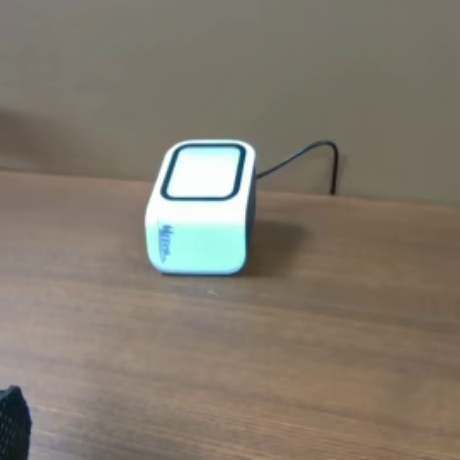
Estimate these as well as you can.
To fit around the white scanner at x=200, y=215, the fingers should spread 94 millimetres.
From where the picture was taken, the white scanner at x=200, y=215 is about 476 millimetres away.
